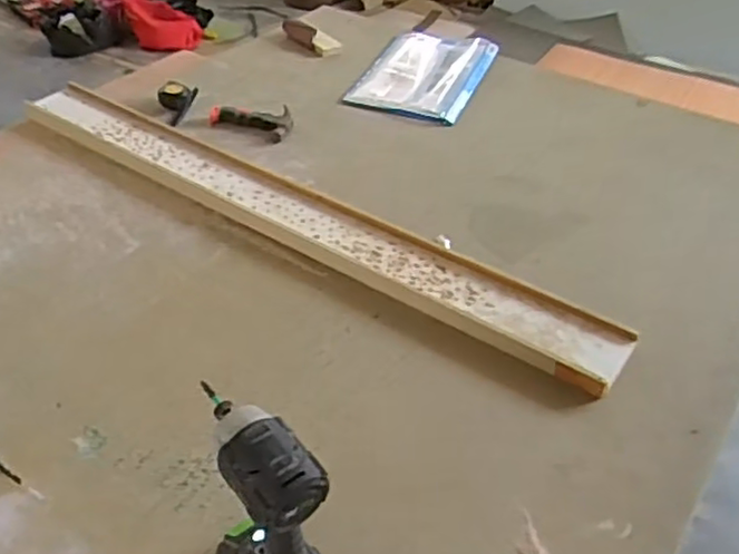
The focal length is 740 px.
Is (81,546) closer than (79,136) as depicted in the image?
Yes

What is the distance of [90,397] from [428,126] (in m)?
0.784

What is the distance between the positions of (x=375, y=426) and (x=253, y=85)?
822 mm

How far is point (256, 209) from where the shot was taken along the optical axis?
1167 millimetres

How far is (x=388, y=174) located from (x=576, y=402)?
0.548 meters

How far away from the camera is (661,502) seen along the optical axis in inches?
31.23

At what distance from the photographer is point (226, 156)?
127.5 centimetres

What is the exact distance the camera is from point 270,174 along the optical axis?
1236mm

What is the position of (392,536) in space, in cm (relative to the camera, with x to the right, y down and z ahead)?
(2.5, 27.6, 78.5)

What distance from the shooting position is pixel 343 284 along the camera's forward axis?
1.058 m

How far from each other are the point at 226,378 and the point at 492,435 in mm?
337

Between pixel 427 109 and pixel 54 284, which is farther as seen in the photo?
pixel 427 109

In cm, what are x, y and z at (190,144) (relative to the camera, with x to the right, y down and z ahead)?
(-31.5, -23.3, 129.9)

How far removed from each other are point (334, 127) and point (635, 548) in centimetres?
89.2

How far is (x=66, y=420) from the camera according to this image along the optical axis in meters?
0.872

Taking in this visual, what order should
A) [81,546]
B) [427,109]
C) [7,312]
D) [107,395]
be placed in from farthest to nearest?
1. [427,109]
2. [7,312]
3. [107,395]
4. [81,546]

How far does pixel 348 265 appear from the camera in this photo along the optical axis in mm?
1077

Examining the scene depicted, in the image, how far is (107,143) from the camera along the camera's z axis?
1292 mm

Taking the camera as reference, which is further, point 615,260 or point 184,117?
point 184,117

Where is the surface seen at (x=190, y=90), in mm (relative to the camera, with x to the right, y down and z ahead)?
(-343, -355, 1411)

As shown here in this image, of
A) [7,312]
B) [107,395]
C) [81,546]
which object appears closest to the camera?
[81,546]

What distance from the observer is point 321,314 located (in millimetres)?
1021

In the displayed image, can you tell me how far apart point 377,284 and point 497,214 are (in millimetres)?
270
